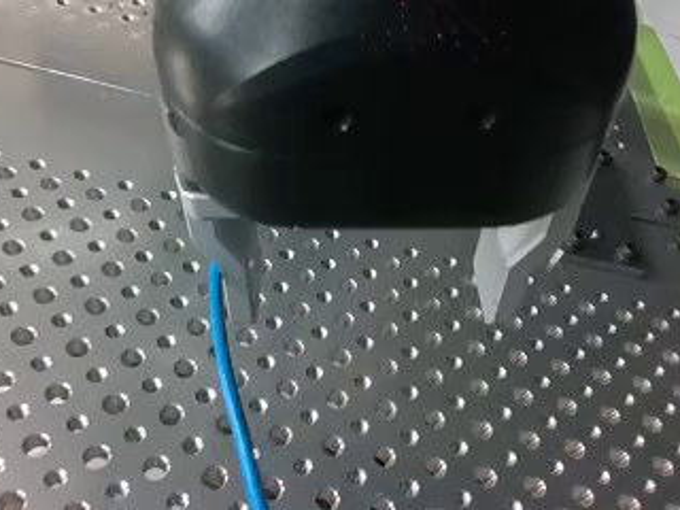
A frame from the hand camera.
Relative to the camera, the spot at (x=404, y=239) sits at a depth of 32.1 cm.
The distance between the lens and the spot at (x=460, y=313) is 29.7 cm.
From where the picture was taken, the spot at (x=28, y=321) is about 24.1 cm away.
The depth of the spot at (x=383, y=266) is 30.5 cm.
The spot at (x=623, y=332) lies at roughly 31.4 cm from the camera.
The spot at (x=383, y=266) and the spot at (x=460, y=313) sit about 4.1 cm from each other.
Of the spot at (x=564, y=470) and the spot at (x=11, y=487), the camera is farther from the spot at (x=564, y=470).
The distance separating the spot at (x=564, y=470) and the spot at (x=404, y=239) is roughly 12.7 cm.
